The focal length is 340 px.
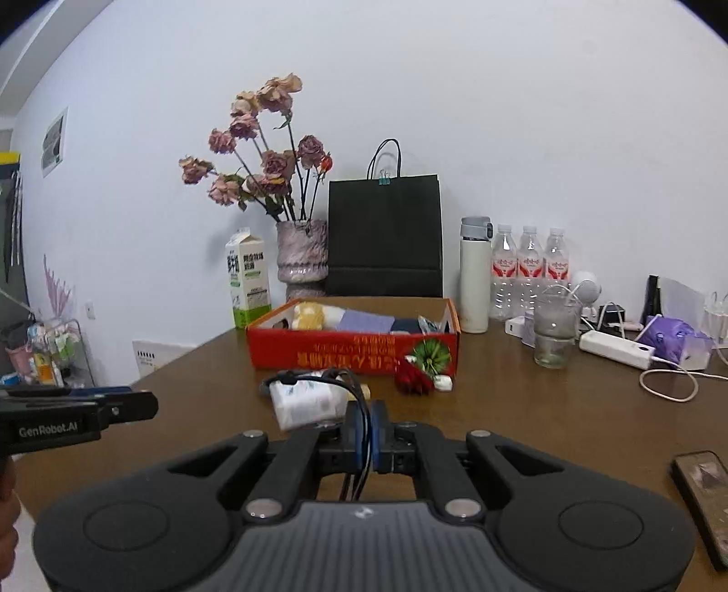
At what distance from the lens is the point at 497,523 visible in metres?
0.051

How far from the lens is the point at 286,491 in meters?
0.061

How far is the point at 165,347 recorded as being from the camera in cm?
116.2

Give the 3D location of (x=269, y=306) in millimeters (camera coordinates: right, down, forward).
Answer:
(-229, -52, 788)

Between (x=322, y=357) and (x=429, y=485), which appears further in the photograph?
(x=322, y=357)

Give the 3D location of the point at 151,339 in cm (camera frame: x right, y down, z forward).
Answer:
(-87.9, 4.8, 119.0)

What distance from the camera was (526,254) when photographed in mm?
707

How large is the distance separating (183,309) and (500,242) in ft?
3.405

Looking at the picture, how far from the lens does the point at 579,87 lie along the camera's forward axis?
552mm

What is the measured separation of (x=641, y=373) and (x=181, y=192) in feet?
4.315

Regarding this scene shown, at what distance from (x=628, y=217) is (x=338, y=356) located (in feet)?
2.544

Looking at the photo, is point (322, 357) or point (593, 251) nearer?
point (322, 357)

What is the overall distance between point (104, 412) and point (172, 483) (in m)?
0.117

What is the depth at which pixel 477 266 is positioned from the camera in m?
0.637

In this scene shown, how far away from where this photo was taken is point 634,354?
45.2 cm

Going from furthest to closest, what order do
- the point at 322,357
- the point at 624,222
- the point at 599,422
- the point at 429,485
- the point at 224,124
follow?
the point at 224,124 > the point at 624,222 > the point at 322,357 > the point at 599,422 > the point at 429,485

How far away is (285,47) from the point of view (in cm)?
71.4

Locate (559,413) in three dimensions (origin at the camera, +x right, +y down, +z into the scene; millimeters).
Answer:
(246, 108, 369)

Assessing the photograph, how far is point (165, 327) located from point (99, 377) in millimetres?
800

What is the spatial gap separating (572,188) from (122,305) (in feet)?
5.443

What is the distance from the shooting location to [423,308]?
0.686 meters

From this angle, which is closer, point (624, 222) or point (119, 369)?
point (624, 222)

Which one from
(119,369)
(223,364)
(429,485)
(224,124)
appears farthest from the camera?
(119,369)
